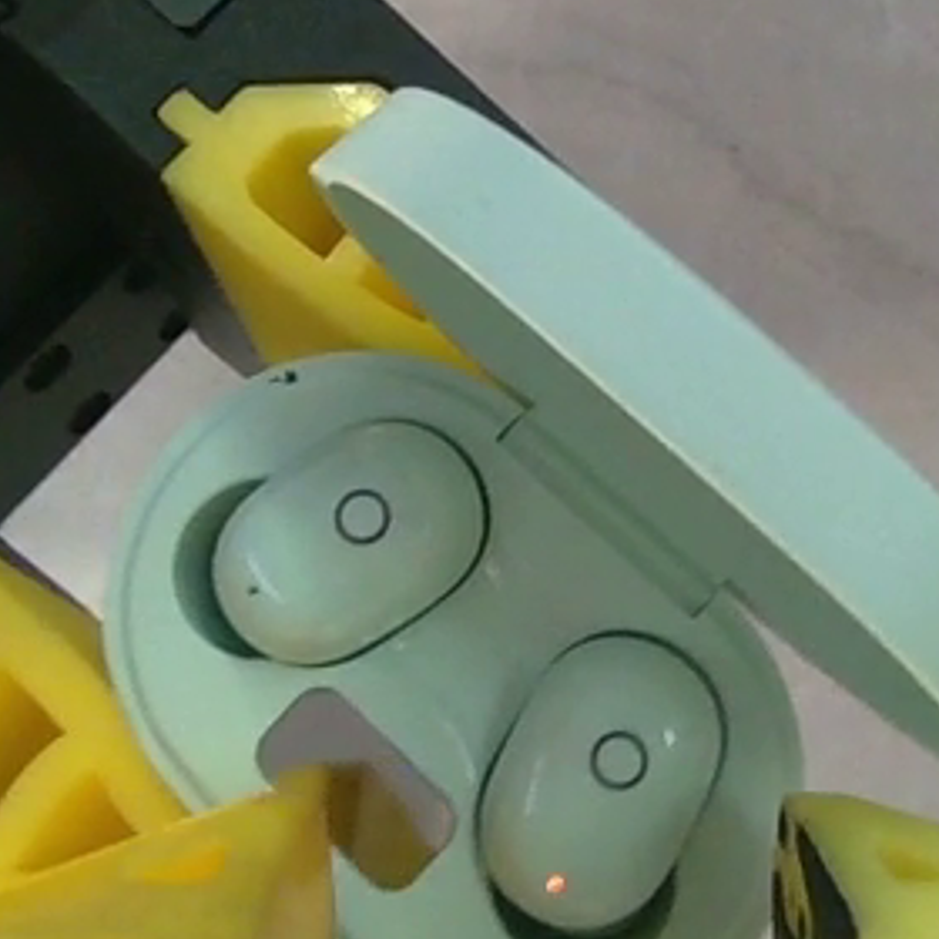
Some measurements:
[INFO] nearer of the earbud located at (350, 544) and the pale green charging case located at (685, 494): The pale green charging case
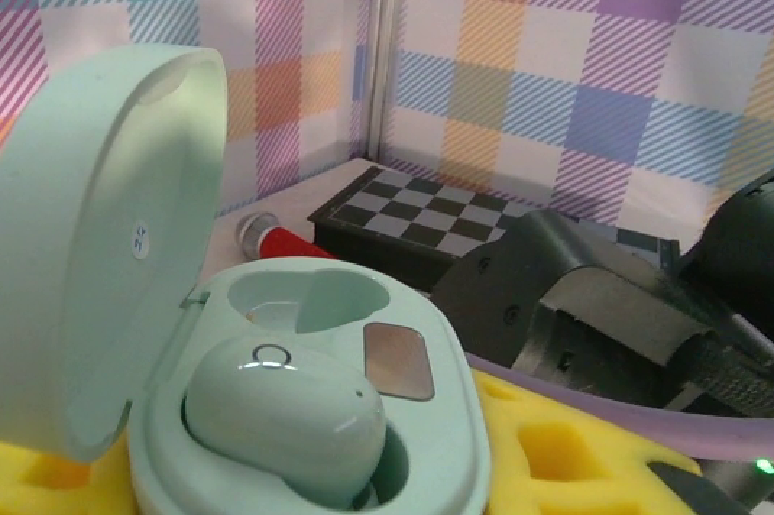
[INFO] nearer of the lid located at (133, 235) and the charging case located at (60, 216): The charging case
